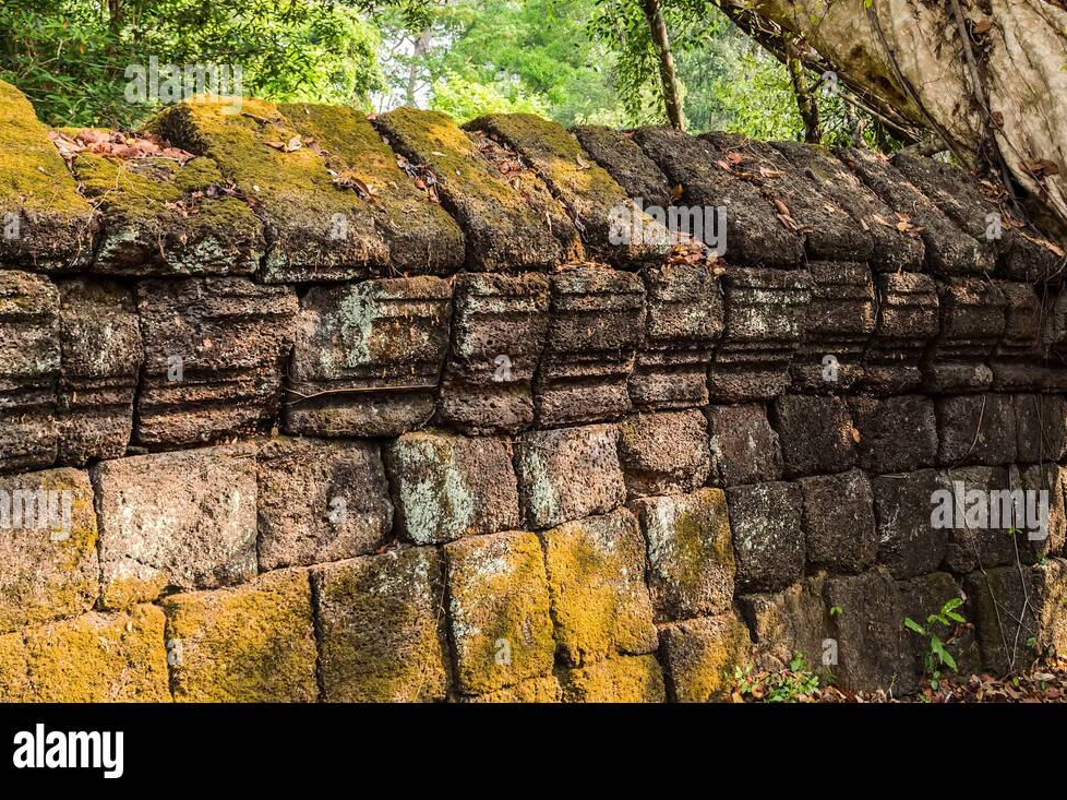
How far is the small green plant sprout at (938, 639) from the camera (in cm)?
448.8
